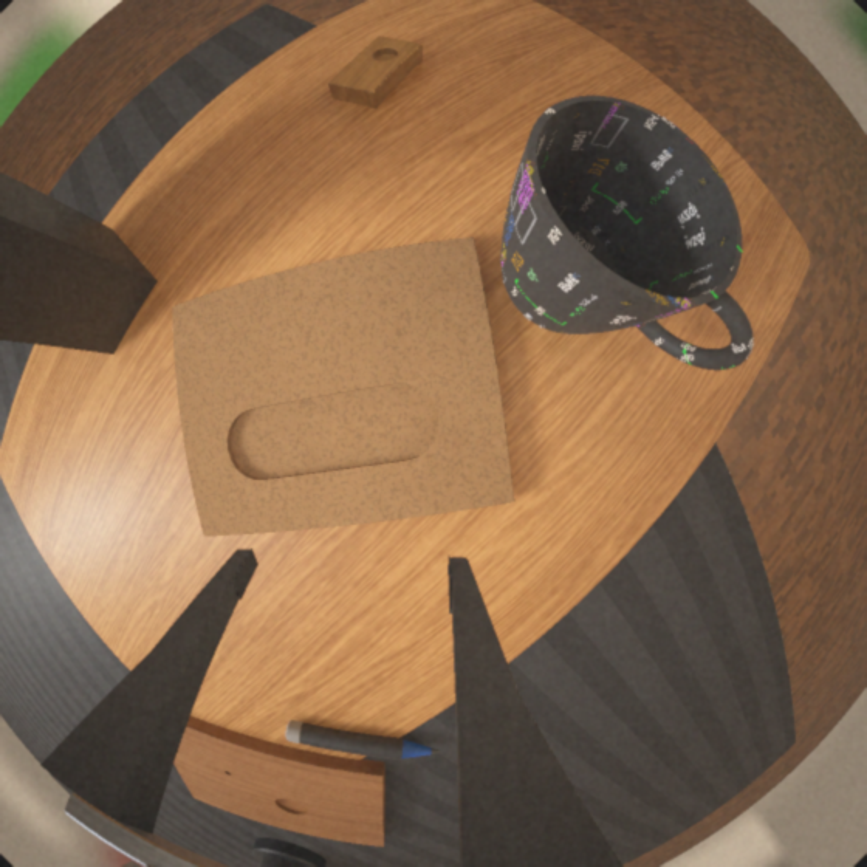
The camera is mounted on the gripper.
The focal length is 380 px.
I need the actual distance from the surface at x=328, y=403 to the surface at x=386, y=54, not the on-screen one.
About 0.236 m.
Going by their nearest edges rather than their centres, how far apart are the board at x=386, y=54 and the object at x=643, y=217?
About 0.119 m.
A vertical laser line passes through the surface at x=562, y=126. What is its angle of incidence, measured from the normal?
About 90 degrees.
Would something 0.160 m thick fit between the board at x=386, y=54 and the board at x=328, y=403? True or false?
False.
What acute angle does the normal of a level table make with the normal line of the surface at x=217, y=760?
About 0 degrees.
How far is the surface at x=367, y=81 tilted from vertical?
About 89 degrees.
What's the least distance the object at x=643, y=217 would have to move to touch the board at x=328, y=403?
About 0.010 m.
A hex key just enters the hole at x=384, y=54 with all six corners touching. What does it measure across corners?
About 0.017 m.
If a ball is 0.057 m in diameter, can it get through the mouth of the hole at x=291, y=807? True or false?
False.
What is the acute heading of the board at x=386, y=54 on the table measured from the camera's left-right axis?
About 63 degrees.
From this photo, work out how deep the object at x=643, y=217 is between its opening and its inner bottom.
About 0.087 m.
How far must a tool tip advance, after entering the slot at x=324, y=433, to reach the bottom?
About 0.005 m.
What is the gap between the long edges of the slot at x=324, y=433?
About 0.036 m.
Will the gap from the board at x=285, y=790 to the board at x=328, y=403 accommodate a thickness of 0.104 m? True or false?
True.
